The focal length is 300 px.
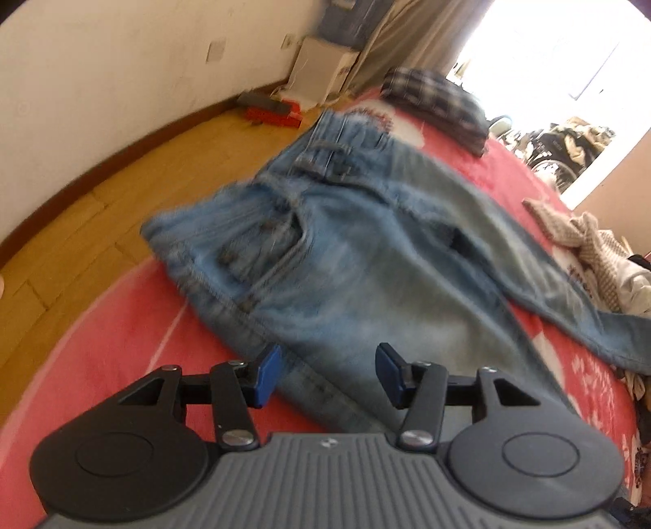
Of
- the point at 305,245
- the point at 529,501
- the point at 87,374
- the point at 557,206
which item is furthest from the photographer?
the point at 557,206

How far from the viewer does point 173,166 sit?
35.29 inches

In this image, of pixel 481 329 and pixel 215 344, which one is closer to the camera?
pixel 215 344

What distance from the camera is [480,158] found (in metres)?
0.57

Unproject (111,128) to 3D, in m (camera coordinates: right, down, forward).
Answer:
(-0.653, -0.458, 0.678)

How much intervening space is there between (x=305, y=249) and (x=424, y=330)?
4.20 inches

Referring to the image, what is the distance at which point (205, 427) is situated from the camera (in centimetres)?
14.7

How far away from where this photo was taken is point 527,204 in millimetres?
559

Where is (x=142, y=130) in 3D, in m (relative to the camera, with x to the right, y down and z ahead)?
(-0.622, -0.504, 0.808)

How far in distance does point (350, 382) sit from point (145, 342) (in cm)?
12.9

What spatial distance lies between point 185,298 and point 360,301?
0.394ft

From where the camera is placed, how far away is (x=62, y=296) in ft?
1.84

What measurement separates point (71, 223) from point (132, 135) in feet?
1.16

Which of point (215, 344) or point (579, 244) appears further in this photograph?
point (579, 244)

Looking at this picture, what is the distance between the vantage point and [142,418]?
2.41 inches

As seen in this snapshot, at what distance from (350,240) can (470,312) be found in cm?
12.1

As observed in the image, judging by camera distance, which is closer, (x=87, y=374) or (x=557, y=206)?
(x=87, y=374)

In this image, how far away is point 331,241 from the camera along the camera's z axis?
235 millimetres

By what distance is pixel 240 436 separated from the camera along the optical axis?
62 millimetres

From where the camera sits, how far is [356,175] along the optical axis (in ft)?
1.03

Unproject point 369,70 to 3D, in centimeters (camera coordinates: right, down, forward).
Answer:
(24.6, -121.8, 147.6)

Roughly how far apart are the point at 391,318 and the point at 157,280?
6.59 inches

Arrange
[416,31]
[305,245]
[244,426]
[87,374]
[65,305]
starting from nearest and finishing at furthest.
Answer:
[244,426] < [87,374] < [305,245] < [65,305] < [416,31]
